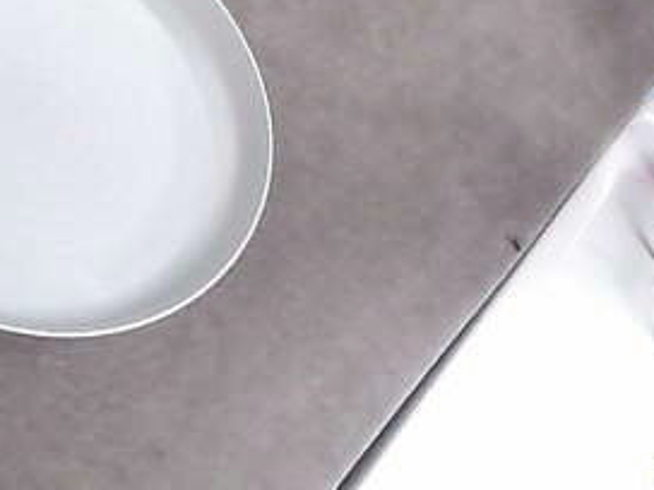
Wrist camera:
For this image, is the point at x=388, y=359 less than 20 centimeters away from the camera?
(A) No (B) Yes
A
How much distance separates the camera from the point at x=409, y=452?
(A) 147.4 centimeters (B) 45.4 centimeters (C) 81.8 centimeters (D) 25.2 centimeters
B
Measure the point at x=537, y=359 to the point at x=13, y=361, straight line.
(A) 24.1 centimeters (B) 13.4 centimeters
A
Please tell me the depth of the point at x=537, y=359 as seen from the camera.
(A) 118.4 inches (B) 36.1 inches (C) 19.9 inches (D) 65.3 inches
C
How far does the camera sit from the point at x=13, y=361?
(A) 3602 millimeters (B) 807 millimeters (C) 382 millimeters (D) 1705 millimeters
C
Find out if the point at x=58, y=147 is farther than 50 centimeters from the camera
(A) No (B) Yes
A
